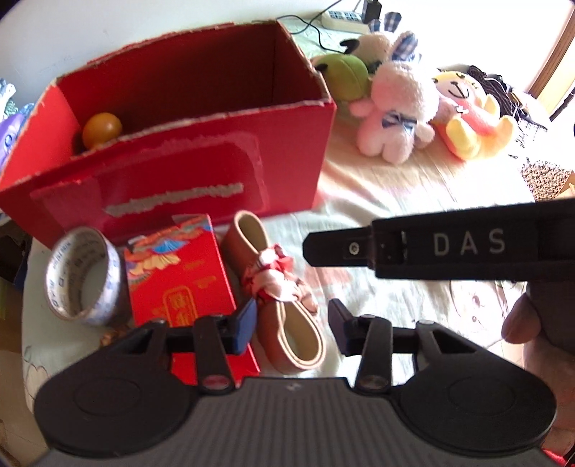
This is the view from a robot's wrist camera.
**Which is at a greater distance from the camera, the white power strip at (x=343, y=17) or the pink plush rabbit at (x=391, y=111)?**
The white power strip.

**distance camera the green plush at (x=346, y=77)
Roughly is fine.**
25 centimeters.

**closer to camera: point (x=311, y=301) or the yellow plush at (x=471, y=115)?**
Point (x=311, y=301).

